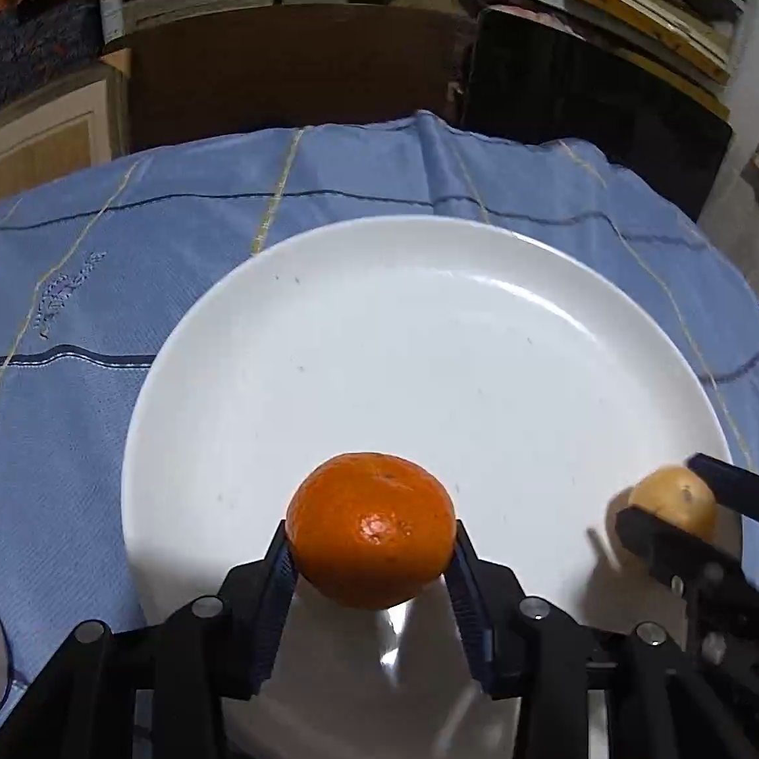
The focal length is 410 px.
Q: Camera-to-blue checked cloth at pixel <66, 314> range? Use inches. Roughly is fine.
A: 7 inches
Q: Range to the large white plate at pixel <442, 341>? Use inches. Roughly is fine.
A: 7 inches
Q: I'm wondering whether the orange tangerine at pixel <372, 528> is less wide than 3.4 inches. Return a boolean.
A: true
